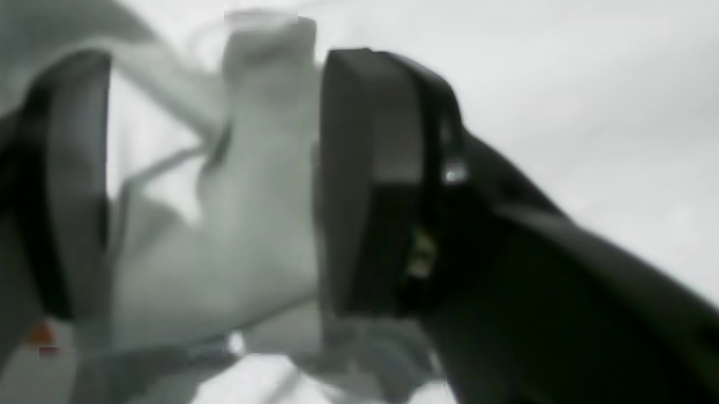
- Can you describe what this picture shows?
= A blurry close-up shows dark gripper fingers around a crumpled, greyish-green piece of fabric over a white surface.
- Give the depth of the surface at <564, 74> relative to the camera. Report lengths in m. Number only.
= 0.149
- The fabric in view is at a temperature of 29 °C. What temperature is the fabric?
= The fabric is at 29 °C.
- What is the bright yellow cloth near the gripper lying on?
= The cloth is greyish green, on a white surface.
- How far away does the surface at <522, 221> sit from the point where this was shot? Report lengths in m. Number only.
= 0.078
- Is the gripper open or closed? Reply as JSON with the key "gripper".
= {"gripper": "open"}
